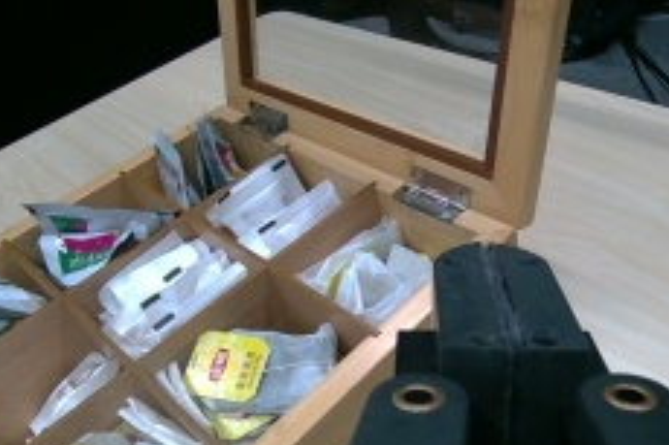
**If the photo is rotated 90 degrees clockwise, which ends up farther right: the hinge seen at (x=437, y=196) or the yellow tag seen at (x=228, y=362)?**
the hinge

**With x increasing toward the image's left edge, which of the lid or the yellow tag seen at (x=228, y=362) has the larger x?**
the yellow tag

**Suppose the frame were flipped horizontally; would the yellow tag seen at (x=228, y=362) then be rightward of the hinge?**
yes

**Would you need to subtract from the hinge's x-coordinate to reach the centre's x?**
yes

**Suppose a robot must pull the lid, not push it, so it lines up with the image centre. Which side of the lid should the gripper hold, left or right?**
left

